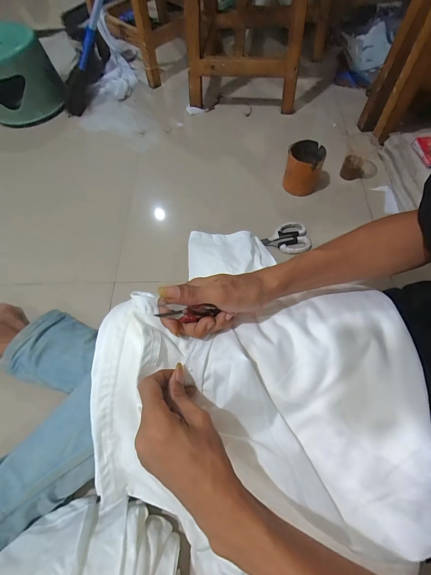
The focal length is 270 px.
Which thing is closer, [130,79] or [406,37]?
[406,37]

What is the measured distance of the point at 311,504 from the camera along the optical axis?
0.276m

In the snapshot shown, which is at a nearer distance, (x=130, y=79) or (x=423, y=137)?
(x=423, y=137)

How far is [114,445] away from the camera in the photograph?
0.314m

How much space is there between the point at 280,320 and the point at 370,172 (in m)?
0.586

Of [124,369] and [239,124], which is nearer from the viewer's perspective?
[124,369]

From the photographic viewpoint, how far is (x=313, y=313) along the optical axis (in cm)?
35.1

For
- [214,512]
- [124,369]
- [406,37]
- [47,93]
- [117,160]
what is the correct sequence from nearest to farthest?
[214,512] → [124,369] → [406,37] → [117,160] → [47,93]

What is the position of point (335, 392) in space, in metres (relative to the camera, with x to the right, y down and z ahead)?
(0.144, 0.125, 0.324)

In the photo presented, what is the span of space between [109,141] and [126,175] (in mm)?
127

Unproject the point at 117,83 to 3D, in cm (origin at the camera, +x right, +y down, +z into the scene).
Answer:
(-34.9, -72.3, 96.0)

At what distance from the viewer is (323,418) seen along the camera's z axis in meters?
0.323

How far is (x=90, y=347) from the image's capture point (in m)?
0.485

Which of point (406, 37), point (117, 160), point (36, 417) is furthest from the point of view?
point (117, 160)

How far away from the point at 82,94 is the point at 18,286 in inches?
31.54

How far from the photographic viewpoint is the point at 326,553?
21.8 centimetres

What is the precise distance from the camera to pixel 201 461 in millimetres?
221

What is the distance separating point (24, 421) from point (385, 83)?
3.600 feet

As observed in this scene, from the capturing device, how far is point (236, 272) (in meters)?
0.556

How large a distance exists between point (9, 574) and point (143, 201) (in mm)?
785

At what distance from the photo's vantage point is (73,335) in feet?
1.669

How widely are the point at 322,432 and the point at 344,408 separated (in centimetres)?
3.9

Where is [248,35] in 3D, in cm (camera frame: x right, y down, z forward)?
(11.8, -90.6, 97.4)
